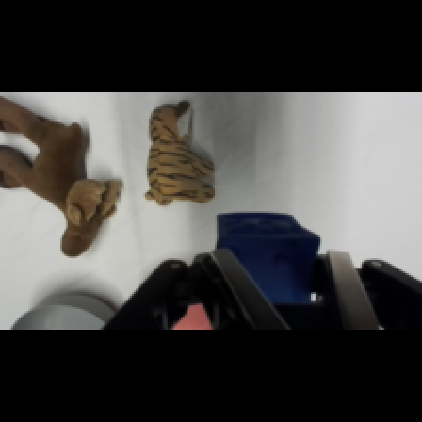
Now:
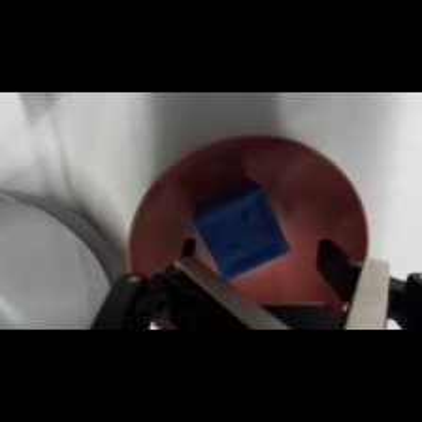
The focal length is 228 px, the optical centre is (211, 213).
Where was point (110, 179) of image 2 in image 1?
[120, 283]
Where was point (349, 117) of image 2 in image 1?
hidden
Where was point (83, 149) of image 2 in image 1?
[108, 270]
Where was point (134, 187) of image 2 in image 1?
[133, 287]
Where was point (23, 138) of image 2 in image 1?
[79, 265]
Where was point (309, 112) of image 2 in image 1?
hidden
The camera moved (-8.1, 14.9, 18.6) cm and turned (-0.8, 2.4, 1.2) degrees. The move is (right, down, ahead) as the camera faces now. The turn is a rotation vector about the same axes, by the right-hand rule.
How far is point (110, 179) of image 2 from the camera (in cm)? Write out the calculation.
Match in image 1: (120, 283)
Lens distortion: small
Without the rotation = (120, 283) rotated by (0.8, -2.4, -1.2) degrees = (111, 283)
Disparity in y = 283 - 179 = 104 px
Pixels from centre = 283 - 213 = 70 px
Depth = (focal length * move down - pixels from centre * move ahead) / disparity = (228 * 14.9 - 70 * 18.6) / 104 = (3397.2 - 1302) / 104 = 2095.2 / 104 = 20.1 cm
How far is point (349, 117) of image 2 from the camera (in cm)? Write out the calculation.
Match in image 1: hidden, so can't triangulate
Depth by eye ~ 20.1 cm
